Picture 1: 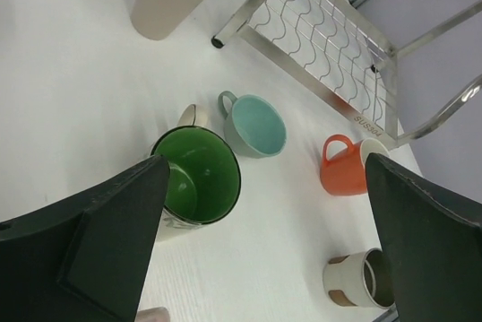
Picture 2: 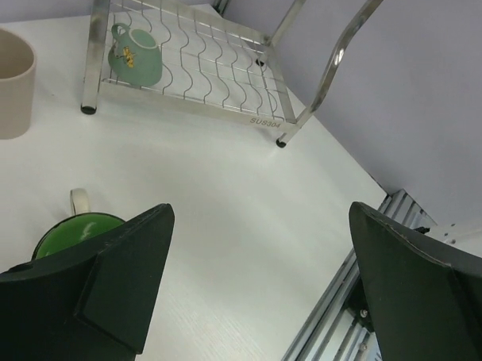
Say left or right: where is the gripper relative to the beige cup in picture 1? Right
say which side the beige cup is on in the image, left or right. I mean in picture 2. Left
